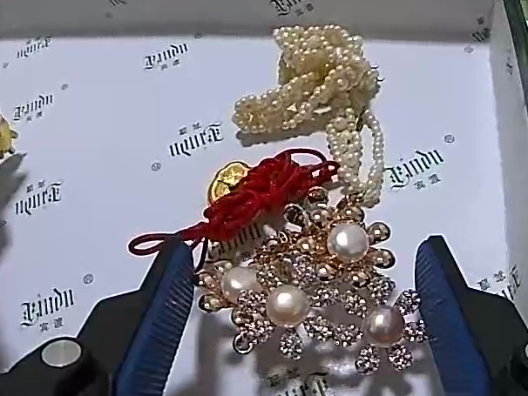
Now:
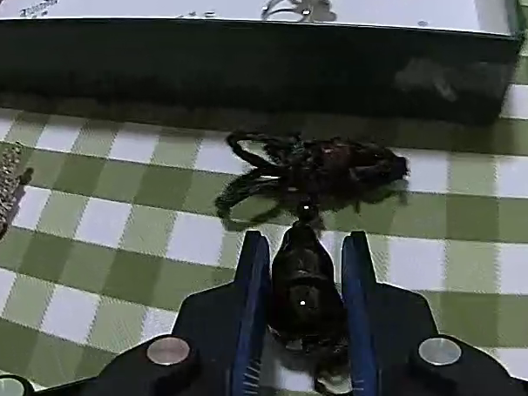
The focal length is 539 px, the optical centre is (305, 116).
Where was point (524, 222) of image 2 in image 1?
out of view
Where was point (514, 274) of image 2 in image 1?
out of view
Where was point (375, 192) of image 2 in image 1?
out of view
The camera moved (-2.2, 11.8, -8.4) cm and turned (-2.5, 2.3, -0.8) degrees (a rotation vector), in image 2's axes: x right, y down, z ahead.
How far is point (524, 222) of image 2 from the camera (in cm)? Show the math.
In image 1: out of view, so can't triangulate
Depth ≈ 13.7 cm
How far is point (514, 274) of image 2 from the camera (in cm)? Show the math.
In image 1: out of view, so can't triangulate
Depth ≈ 12.8 cm
